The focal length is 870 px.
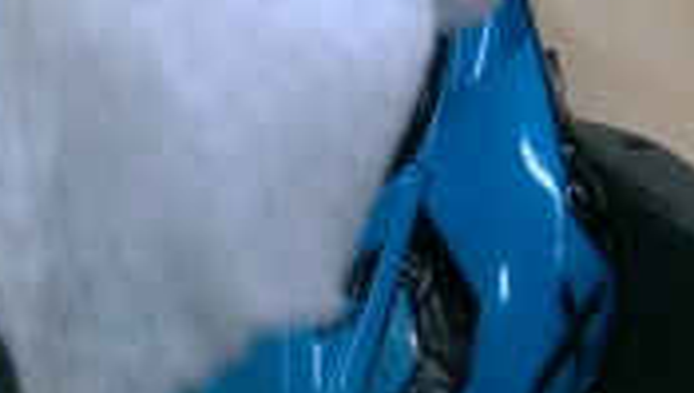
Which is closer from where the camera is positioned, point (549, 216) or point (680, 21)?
point (549, 216)

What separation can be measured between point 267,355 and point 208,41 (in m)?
0.03

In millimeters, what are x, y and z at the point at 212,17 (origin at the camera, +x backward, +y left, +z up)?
(-59, 9, 13)

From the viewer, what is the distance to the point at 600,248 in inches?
3.21

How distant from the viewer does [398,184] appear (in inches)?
3.10

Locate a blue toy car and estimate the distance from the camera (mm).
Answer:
[446, 303], 79 mm

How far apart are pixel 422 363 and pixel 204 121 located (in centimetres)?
2.9

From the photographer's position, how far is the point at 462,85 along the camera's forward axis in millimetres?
84

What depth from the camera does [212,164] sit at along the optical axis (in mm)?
63

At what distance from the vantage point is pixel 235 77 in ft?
0.21

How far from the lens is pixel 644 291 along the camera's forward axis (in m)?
0.08

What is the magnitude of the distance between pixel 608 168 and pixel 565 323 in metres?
0.02

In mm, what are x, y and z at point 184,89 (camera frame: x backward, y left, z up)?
(-62, 12, 8)

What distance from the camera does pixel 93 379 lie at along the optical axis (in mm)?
64

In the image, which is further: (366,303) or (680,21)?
(680,21)

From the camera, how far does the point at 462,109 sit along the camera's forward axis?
0.272ft
